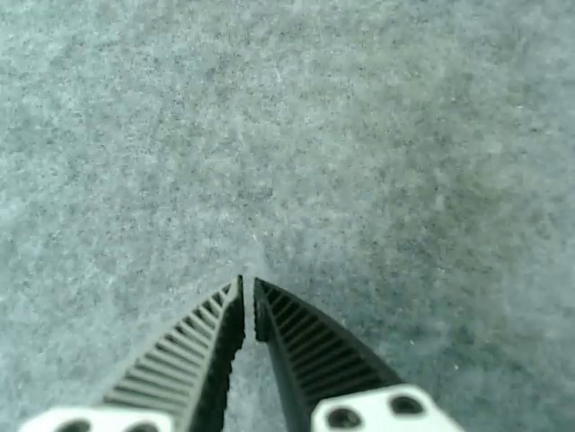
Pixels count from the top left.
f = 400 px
Depth estimate for point column 477, row 388, please. Answer: 13.9 centimeters.
Would you say point column 229, row 240 sits under 30 centimeters away from the camera? Answer yes or no. Answer: Yes.
does point column 261, row 277 sit further than 10 centimeters away from the lens
Answer yes or no. Answer: Yes.
Is it the case that point column 459, row 313 lies farther from the camera than point column 142, row 356? Answer yes or no. Answer: Yes.
Tell me the distance from the viewpoint to point column 85, row 271. Answer: 15.9 centimeters.
How far apart are point column 268, row 259 and point column 459, row 313 in real space, point to point? Answer: 7.3 centimeters.
